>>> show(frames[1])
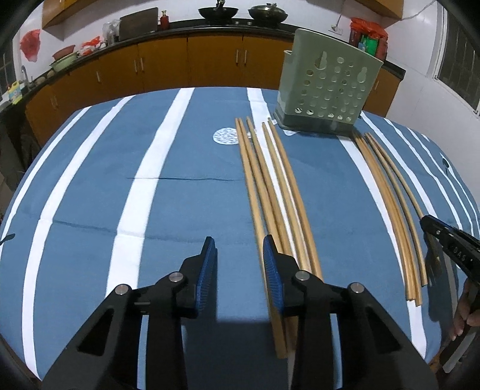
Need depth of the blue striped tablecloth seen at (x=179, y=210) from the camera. I'd estimate 6.0 inches.
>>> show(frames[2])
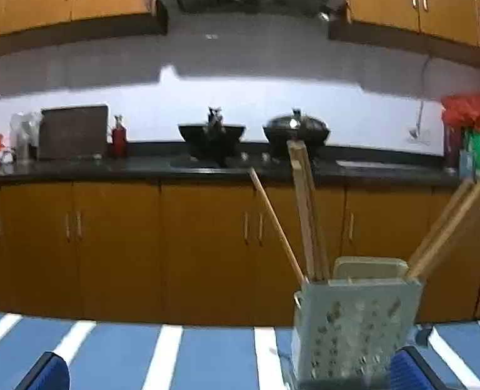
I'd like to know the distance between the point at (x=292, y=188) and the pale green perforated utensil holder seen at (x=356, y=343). Somewhere around 47.3 inches.
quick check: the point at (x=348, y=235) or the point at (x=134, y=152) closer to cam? The point at (x=348, y=235) sits closer.
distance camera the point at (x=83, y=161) It's about 71.0 inches away.
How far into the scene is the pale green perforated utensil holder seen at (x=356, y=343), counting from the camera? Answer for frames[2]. It's roughly 14.9 inches from the lens.
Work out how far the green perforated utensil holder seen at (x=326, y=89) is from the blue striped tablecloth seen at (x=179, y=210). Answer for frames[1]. I get 9.0 inches.
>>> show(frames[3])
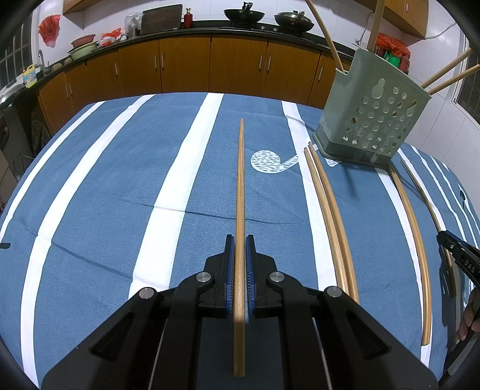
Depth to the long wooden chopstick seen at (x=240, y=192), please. I'd say 6.3 inches.
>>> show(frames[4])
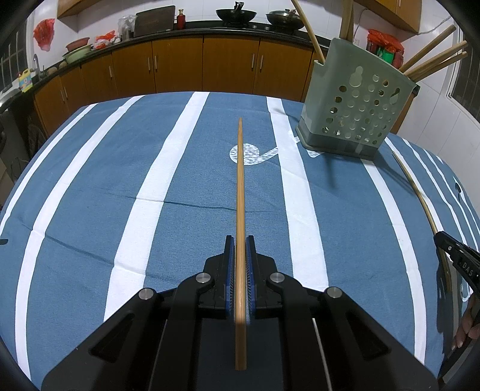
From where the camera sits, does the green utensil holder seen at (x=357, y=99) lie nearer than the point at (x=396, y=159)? Yep.
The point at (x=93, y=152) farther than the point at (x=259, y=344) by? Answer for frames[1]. 4.0 inches more distance.
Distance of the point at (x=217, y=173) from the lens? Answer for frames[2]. Maybe 60.8 inches.
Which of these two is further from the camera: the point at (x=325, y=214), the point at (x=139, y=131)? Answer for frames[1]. I think the point at (x=139, y=131).
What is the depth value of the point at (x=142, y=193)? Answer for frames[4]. 6.0 inches, roughly.
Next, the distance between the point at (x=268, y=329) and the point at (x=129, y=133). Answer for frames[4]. They're about 10.4 inches apart.
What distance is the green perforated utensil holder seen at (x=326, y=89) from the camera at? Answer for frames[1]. Close to 7.7 inches.
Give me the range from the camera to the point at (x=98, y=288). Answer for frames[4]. The point at (x=98, y=288) sits about 3.7 inches away.
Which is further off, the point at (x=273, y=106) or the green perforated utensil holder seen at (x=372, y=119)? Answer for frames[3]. The point at (x=273, y=106), I'd say.
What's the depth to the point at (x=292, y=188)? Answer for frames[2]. I'd say 61.5 inches.
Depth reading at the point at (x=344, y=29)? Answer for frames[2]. Estimated at 71.9 inches.
